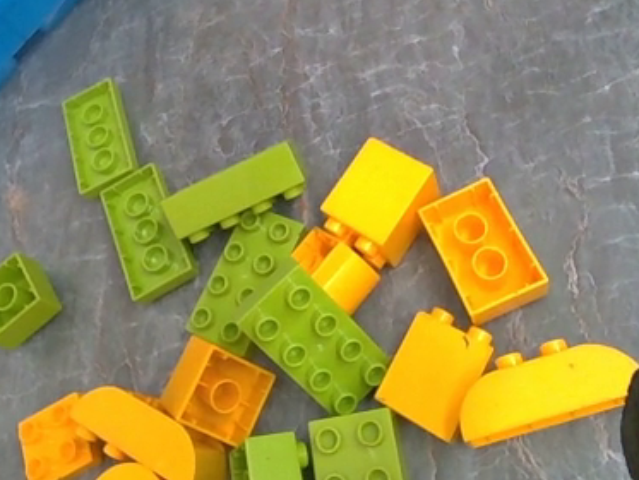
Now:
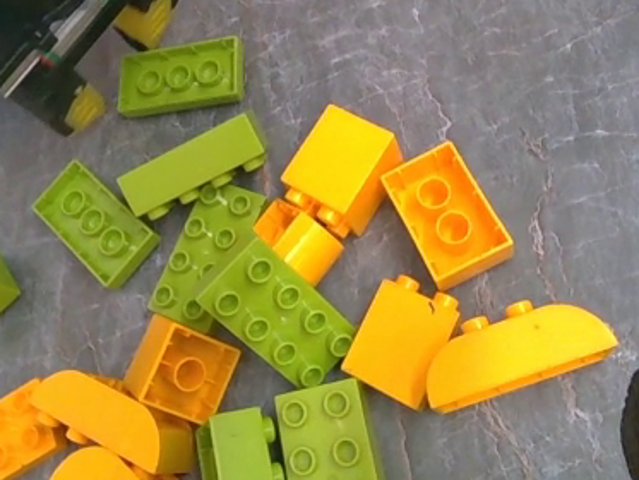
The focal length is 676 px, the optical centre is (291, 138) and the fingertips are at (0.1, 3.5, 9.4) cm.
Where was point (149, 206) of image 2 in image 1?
[191, 230]
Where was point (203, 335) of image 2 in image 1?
[239, 358]
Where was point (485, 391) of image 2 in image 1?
[517, 427]
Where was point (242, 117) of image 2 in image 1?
[283, 146]
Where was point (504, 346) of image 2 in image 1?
[537, 383]
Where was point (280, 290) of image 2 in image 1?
[318, 318]
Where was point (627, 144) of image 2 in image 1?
out of view
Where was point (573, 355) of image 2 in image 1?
[606, 396]
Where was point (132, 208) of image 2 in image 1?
[174, 230]
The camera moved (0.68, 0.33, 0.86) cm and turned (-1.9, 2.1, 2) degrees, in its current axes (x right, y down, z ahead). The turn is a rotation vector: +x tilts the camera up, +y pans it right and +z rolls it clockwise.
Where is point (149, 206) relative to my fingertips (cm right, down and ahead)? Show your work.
Match in image 1: (191, 230)
Lens distortion: small
Without the rotation = (191, 230) rotated by (1.9, -2.1, -2) degrees = (169, 212)
Shift in x = 169 - 149 = 20 px
Pixels from centre = 169 - 291 = -122 px
Depth = (focal length * move right - pixels from centre * move ahead) / shift = (676 * 0.68 - (-122) * 0.86) / 20 = (459.68 - (-104.92)) / 20 = 564.6 / 20 = 28.2 cm
Right of the camera = (x - centre x) * depth / focal length = (149 - 291) * 28.2 / 676 = -5.9 cm
Down from the camera = (y - centre y) * depth / focal length = (206 - 138) * 28.2 / 676 = 2.8 cm
From the fingertips = (right, down, depth) - fingertips = (-5.9, 2.8, 28.2) - (0.1, 3.5, 9.4) = (-6.0, -0.7, 18.8) cm
Between the fingers? no
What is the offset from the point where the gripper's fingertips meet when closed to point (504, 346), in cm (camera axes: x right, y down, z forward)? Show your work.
Match in image 1: (537, 383)
Lens distortion: small, but the point shifts too little to triangulate reliably
Depth by eye ~ 22.2 cm
Right of the camera = (x - centre x) * depth / focal length = (504 - 291) * 22.2 / 676 = 7.0 cm
Down from the camera = (y - centre y) * depth / focal length = (346 - 138) * 22.2 / 676 = 6.8 cm
From the fingertips = (right, down, depth) - fingertips = (7.0, 6.8, 22.2) - (0.1, 3.5, 9.4) = (6.9, 3.3, 12.8) cm
Between the fingers? no
